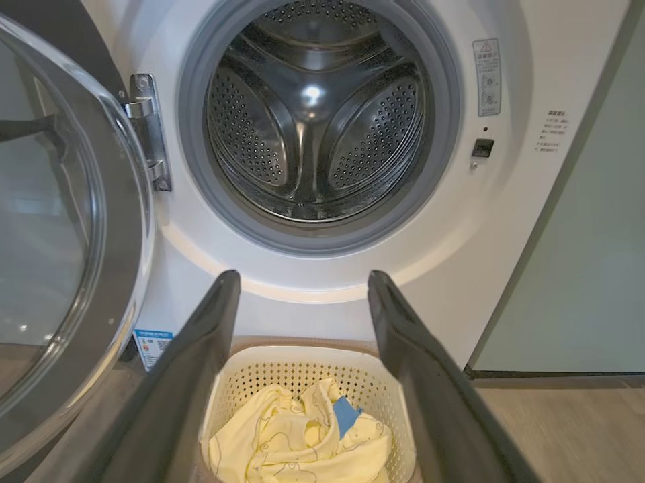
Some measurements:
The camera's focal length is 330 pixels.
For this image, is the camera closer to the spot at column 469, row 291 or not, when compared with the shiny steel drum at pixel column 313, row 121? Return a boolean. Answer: False
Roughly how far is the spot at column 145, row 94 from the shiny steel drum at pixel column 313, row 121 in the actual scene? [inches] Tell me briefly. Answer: Best guess: 7.5 inches.
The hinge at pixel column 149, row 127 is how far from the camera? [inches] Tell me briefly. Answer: I'd estimate 14.2 inches.
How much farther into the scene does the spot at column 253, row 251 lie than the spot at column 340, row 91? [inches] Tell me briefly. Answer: I'd say 4.2 inches.
